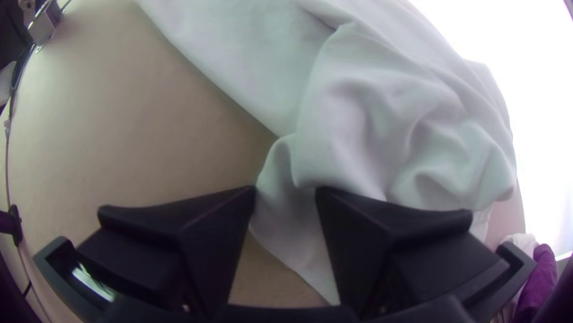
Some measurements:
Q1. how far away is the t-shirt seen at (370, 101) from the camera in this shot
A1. about 0.098 meters

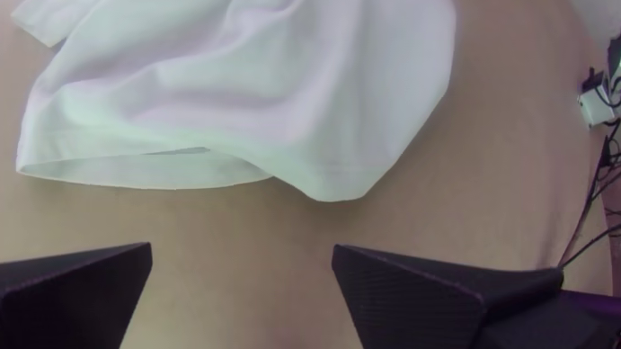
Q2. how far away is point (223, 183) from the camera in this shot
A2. about 0.227 meters

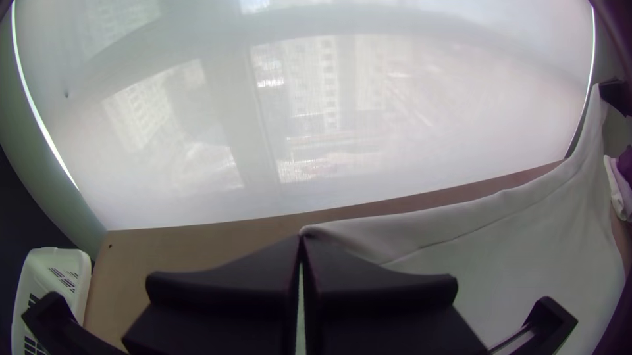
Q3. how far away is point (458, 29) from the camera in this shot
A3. about 0.268 meters

